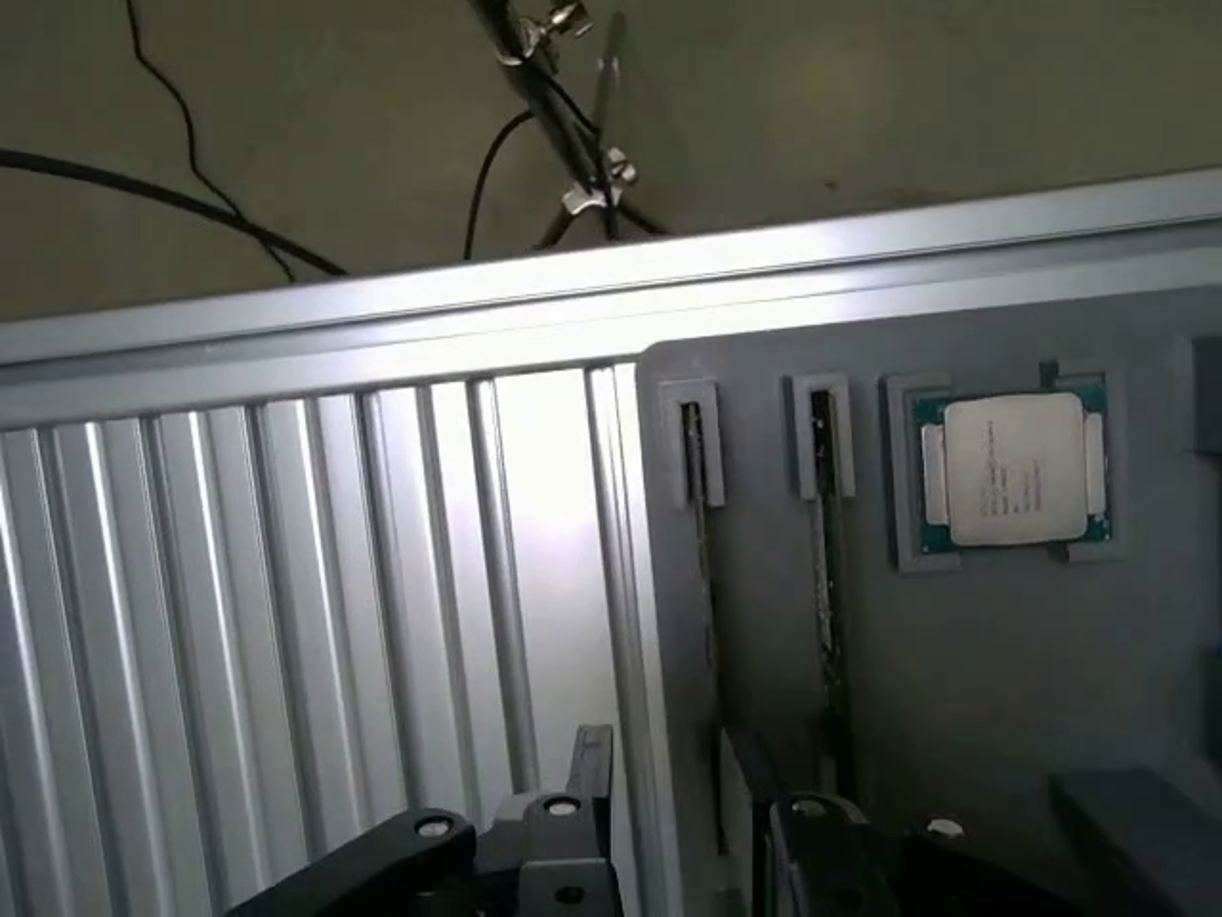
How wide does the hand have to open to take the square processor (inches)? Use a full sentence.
A gripper closing on the square processor needs an opening of about 2.0 inches.
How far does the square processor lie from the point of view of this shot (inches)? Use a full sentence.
From the viewpoint of this photo, the square processor is 8.3 inches away.
